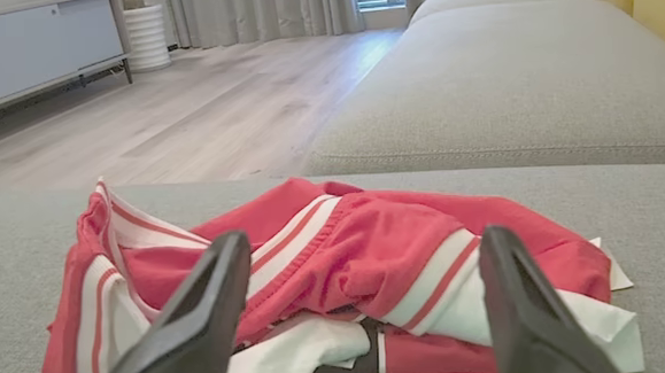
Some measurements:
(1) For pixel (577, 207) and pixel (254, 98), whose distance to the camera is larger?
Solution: Pixel (254, 98).
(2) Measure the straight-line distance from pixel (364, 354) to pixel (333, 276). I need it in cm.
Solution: 3.4 centimeters.
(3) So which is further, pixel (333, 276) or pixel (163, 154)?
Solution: Pixel (163, 154).
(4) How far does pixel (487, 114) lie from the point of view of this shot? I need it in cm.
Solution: 67.0 centimeters.
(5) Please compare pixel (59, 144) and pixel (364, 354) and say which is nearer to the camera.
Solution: Pixel (364, 354).
